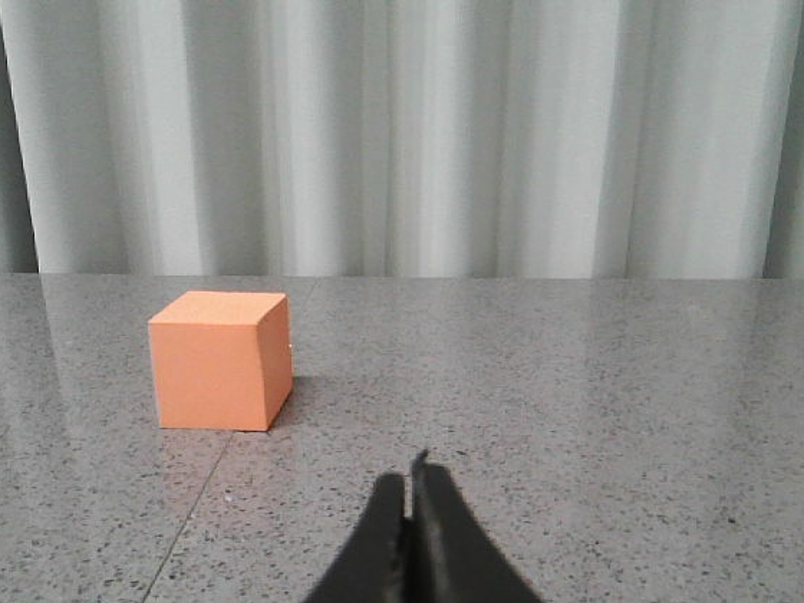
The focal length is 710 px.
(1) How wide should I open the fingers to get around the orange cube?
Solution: 82mm
